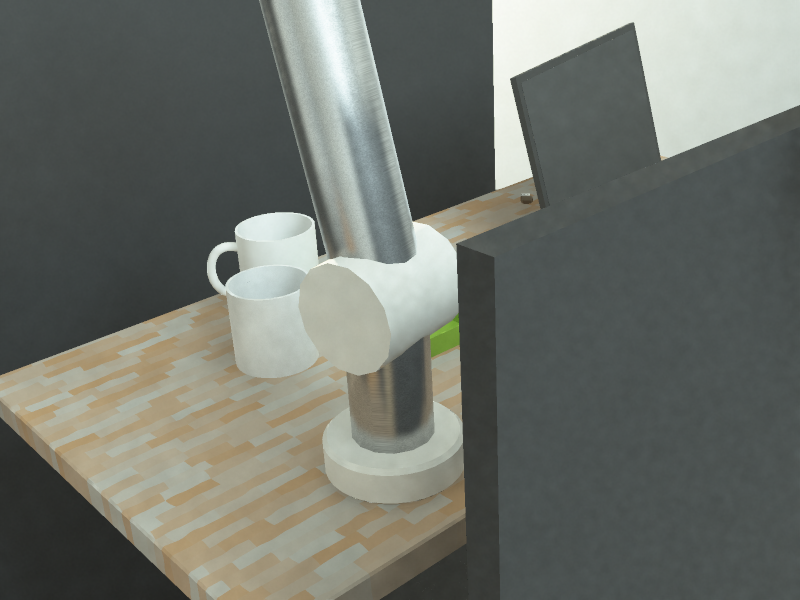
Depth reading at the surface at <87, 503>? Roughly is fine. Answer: 1.5m
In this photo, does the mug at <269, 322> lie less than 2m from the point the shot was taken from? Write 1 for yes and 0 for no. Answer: 1
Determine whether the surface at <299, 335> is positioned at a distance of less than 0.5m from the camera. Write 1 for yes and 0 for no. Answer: 0
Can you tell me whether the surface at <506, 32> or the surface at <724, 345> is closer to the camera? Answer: The surface at <724, 345>
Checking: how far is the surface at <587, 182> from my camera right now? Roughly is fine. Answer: 1.3m
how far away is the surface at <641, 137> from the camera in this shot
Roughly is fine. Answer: 1.5m
